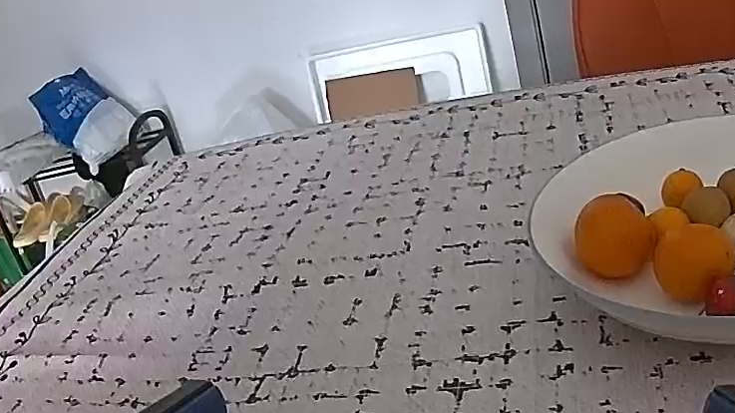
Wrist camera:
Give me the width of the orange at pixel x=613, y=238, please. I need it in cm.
4.1 centimetres

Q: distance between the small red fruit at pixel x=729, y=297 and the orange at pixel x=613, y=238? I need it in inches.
2.7 inches

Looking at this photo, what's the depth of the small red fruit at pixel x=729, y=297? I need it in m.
0.300 metres

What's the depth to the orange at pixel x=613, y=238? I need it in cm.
35.0 centimetres

